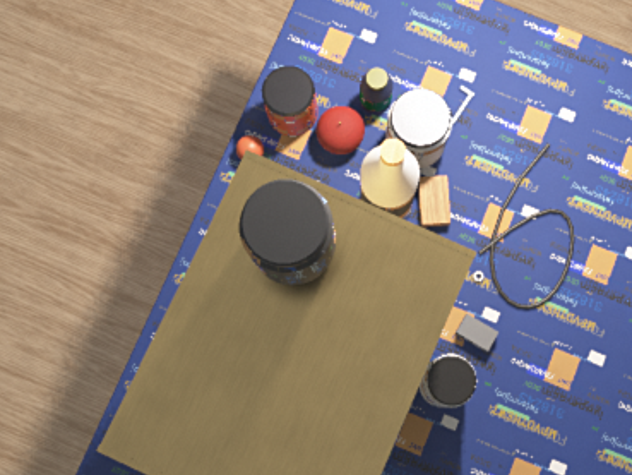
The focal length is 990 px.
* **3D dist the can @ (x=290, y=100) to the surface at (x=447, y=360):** 41 cm
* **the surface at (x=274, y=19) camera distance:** 247 cm
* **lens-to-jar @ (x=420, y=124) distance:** 134 cm
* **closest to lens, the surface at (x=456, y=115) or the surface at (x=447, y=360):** the surface at (x=447, y=360)
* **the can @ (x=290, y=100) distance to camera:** 137 cm
